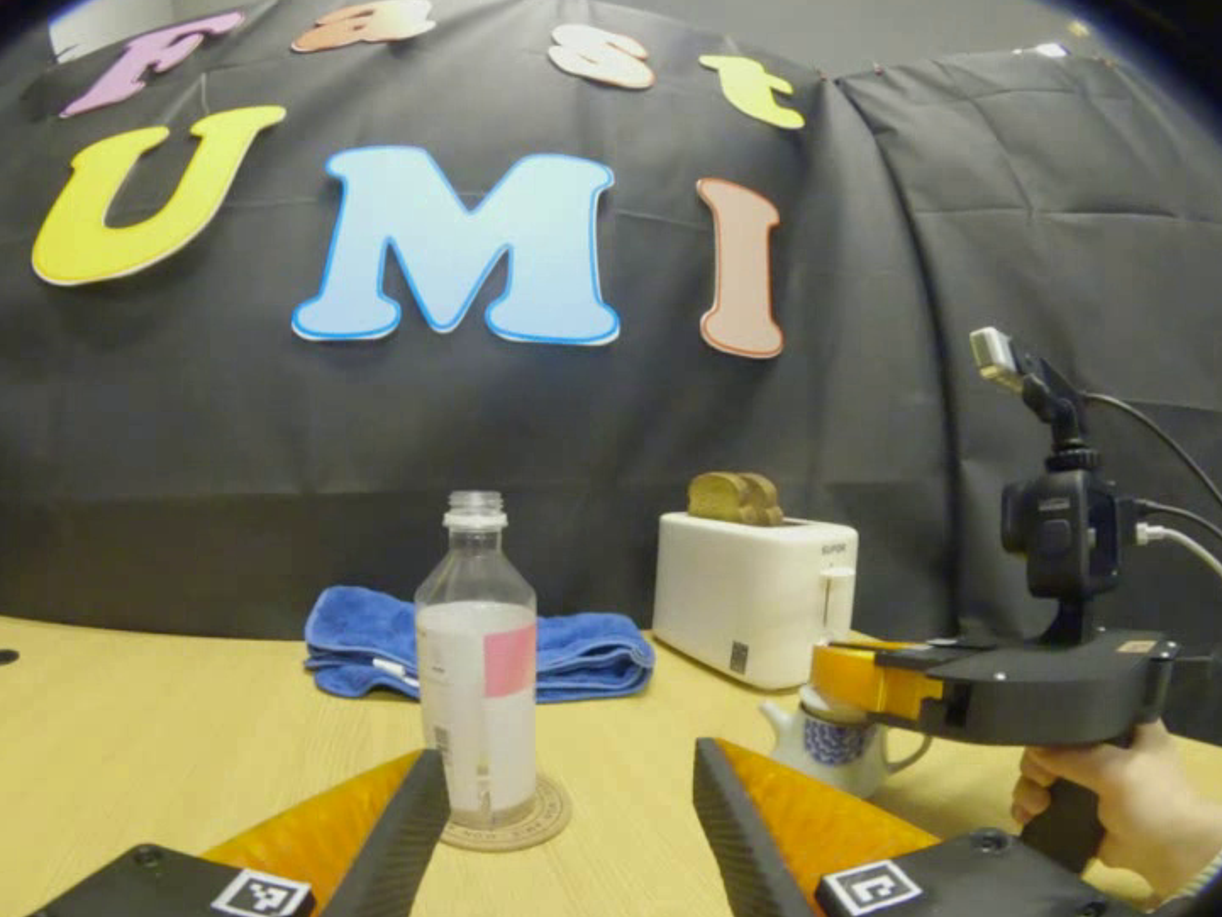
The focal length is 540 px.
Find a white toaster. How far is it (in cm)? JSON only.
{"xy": [755, 585], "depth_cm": 46.2}
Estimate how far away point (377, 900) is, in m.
0.073
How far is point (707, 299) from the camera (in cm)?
66.0
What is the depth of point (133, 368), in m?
0.467
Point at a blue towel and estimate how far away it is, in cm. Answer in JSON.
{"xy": [363, 653], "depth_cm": 44.8}
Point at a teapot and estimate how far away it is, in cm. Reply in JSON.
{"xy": [829, 746], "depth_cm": 26.0}
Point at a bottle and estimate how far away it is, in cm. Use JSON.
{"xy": [475, 622], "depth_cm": 24.3}
